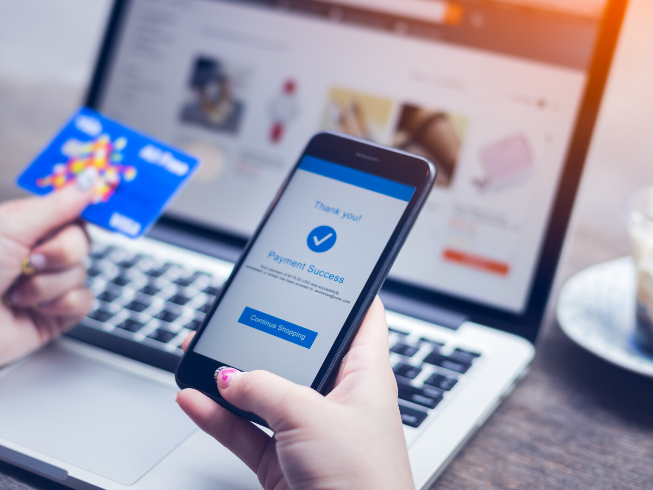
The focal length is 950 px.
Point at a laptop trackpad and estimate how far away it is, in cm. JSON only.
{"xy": [81, 413], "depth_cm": 42.4}
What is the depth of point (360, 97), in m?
0.534
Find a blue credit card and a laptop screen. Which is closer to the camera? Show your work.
Blue credit card: at (110, 171), depth ≈ 47.7 cm
Laptop screen: at (359, 73), depth ≈ 53.4 cm
Comparison: 47.7 < 53.4
Answer: blue credit card
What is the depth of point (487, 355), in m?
0.472
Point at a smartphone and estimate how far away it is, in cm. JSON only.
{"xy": [311, 266], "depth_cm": 40.4}
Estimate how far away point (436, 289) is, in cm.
51.2
